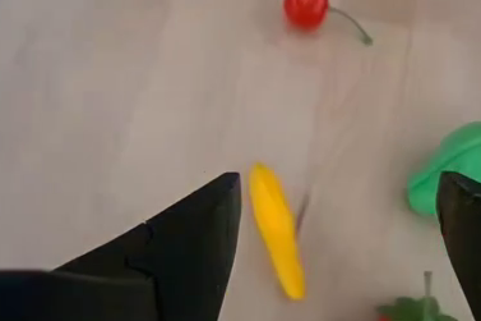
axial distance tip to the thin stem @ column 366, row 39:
150 mm
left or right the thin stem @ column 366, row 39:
right
